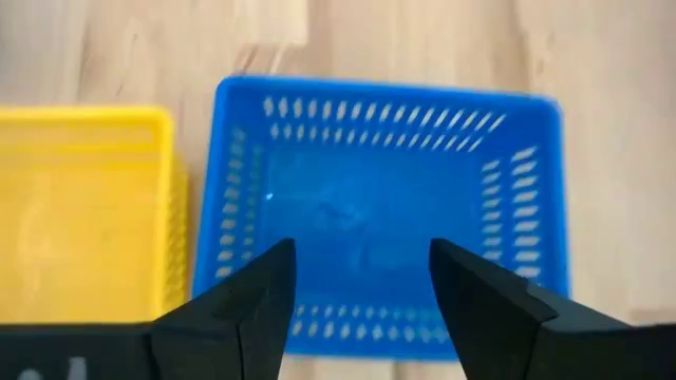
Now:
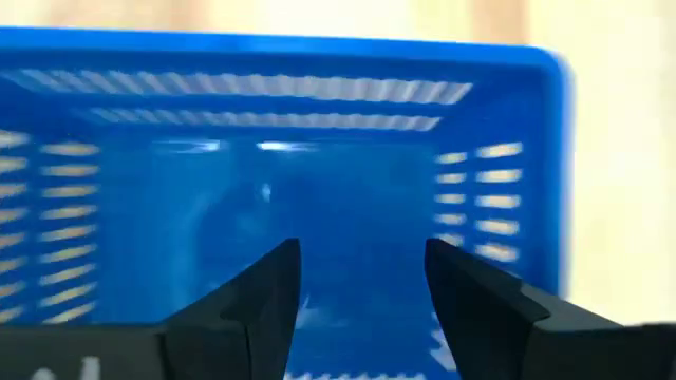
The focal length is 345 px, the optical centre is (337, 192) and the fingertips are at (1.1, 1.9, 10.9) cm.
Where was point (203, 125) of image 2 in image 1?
[334, 141]
